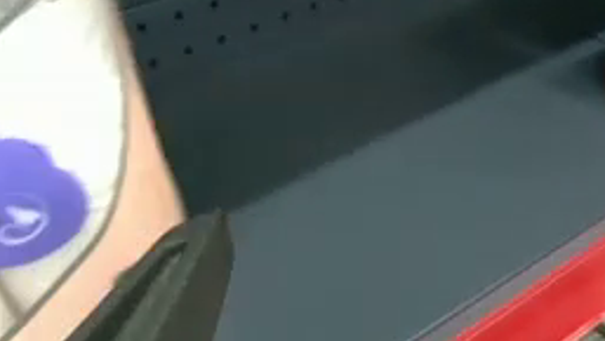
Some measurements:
Prompt: Point (474, 233) from point (36, 205), distance? Measure in centimetres.
Response: about 19.8 centimeters

Prompt: Point (316, 151) from point (563, 304), distance? Measure in centimetres.
Response: about 19.5 centimeters

Prompt: Point (194, 90) from point (351, 109), distance? Measure in centimetres.
Response: about 12.8 centimeters

Prompt: Which is the more faraway one, point (316, 151) or point (36, 205)?
Response: point (316, 151)

